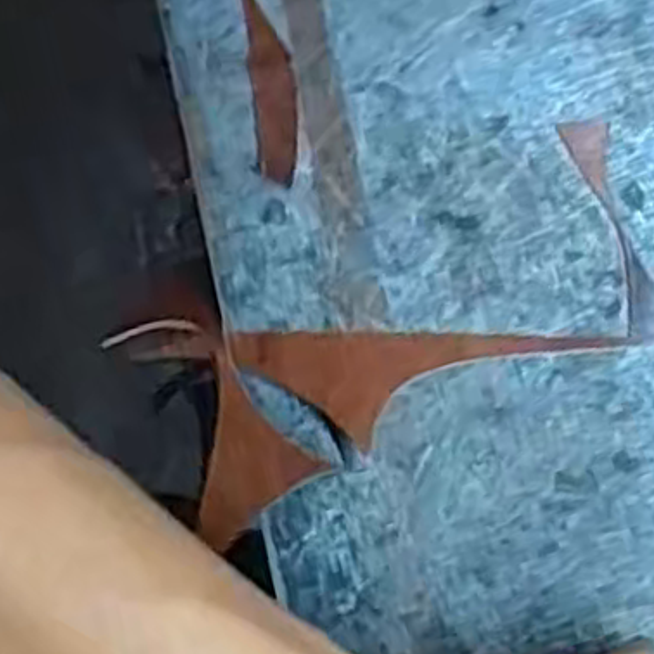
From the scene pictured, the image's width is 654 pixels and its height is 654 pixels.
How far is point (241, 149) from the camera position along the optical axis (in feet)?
1.46

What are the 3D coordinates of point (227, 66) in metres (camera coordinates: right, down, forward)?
(-0.037, -0.098, 0.449)

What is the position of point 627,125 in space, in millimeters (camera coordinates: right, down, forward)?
(113, -76, 433)

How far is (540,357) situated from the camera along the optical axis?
0.43 m

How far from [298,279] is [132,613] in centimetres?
18.0

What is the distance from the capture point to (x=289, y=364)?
0.43 m

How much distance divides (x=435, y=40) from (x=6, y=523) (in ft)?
0.84

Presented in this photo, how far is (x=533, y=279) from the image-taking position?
1.416 ft

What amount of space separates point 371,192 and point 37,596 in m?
0.22

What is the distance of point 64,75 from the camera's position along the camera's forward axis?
1598mm

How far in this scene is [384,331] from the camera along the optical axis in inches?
17.11

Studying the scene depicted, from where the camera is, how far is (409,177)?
441 mm

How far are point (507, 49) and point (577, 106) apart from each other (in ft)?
0.11

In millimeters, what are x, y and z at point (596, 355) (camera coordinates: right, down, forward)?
(100, 11, 425)

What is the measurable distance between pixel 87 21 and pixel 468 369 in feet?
4.27

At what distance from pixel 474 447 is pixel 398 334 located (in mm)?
50

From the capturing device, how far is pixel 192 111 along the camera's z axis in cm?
44.6

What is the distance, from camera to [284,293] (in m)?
0.44
